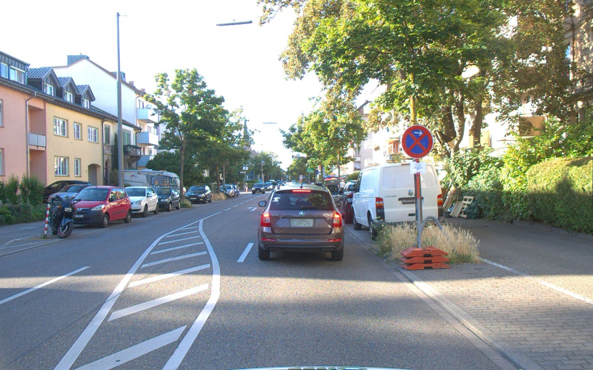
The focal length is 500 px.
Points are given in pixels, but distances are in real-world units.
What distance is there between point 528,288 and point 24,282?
785 centimetres

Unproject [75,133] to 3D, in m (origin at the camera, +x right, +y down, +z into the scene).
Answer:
(-19.66, -4.08, 43.45)

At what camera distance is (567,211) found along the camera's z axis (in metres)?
12.2

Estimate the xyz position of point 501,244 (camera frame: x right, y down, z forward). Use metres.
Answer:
(4.59, 1.36, 11.47)

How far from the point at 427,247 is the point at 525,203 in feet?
20.3

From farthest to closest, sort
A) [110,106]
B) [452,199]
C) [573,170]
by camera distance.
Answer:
1. [110,106]
2. [452,199]
3. [573,170]

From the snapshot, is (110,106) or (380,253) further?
(110,106)

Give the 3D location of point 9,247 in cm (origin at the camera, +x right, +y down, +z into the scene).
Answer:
(-799, 170, 1367)

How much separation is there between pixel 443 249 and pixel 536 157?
6.75 m

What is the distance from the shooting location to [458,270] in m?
8.67

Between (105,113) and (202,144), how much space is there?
22004mm

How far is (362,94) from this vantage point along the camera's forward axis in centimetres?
2268

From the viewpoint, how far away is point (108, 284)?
25.4 feet

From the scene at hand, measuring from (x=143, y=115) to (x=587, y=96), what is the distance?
50357mm

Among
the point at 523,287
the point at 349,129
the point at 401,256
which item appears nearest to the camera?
the point at 523,287

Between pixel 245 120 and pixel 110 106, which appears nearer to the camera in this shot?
pixel 245 120

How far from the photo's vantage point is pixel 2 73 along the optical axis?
111 ft

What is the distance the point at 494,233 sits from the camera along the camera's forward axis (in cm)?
1353

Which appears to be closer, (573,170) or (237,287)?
(237,287)

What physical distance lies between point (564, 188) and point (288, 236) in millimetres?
7315

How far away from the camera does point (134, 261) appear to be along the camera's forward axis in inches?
393

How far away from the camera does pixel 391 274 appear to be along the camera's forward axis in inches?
343

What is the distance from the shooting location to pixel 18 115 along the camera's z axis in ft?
111
